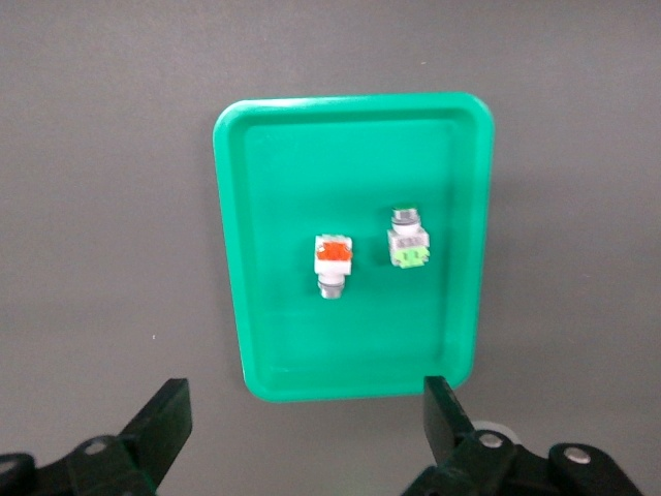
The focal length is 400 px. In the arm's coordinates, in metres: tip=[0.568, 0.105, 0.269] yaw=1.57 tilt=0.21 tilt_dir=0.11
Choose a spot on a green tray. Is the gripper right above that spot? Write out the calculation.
Green tray: at (308, 167)
Spot straight below the gripper: (317, 238)
Offset right in the picture ≈ -0.007 m
Offset up in the picture ≈ 0.070 m
Picture right, in the arm's axes = (cos(yaw), sin(yaw)) = (cos(1.57), sin(1.57)) = (0.001, 1.000)
Picture up, in the arm's axes = (-sin(yaw), cos(yaw)) = (-1.000, 0.001)
Move = offset right × picture right + offset up × picture up = -0.007 × (0.001, 1.000) + 0.070 × (-1.000, 0.001) = (-0.070, -0.007) m
Goal = tip + move = (0.568, 0.105) + (-0.070, -0.007) = (0.498, 0.098) m
Distance to move = √((-0.070)² + (-0.007)²) = 0.070 m
Lined up (within 0.02 m)? 0.070 ≥ 0.02, so no
